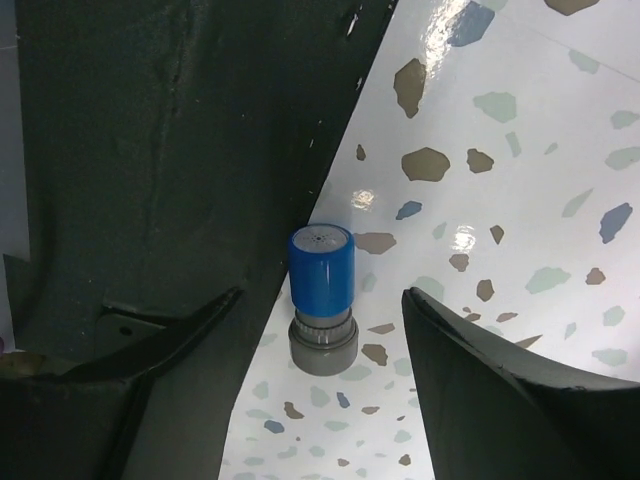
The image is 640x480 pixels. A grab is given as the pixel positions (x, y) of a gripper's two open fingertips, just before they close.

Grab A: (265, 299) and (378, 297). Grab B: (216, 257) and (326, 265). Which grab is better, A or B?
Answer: A

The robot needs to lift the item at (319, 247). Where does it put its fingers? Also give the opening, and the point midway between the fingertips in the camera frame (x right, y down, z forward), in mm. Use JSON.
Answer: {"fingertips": [[268, 288], [373, 288]], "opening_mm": 48, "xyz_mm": [-3, 19, 179]}

